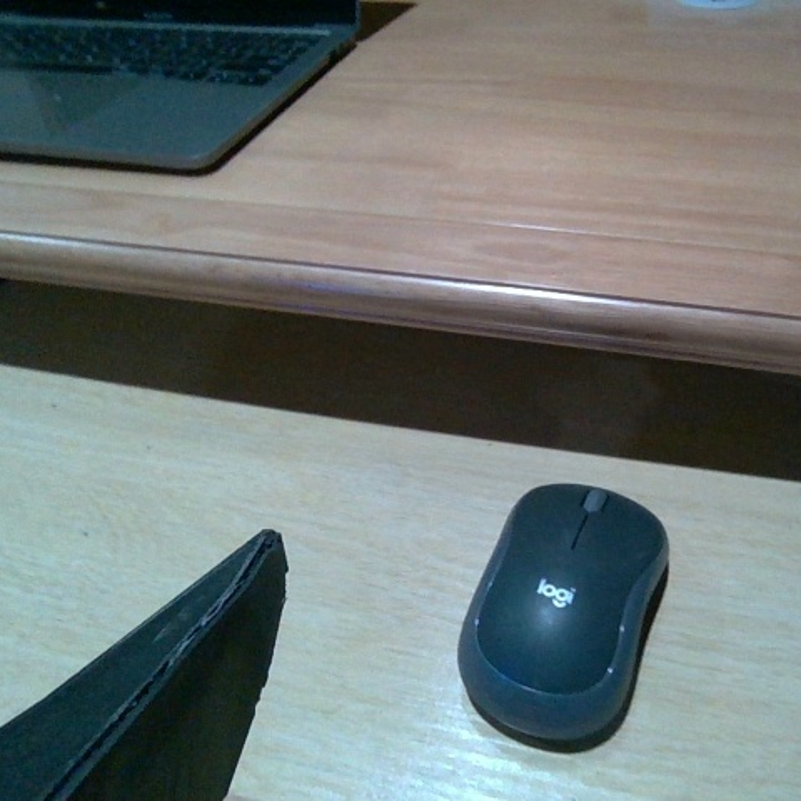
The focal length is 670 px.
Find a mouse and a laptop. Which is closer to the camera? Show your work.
Mouse: at (559, 613), depth ≈ 20.3 cm
Laptop: at (149, 84), depth ≈ 37.5 cm
Depths: 20.3 < 37.5
Answer: mouse
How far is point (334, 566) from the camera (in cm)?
25.3
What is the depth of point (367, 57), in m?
0.44
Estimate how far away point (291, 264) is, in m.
0.26
